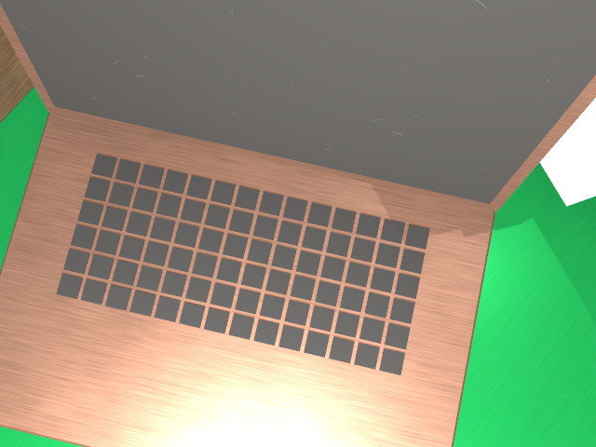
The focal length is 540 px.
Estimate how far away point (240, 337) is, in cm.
40.2
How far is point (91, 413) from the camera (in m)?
0.396
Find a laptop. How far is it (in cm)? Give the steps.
Position in the image: (269, 211)
Edges: (15, 223), (493, 223)
Size in pixels = 493 - 15 = 478 px
Physical size ~ 36.5 cm
Distance = focal length * physical size / size in pixels = 540 * 36.5 / 478 = 41.2 cm
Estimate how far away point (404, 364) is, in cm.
40.0
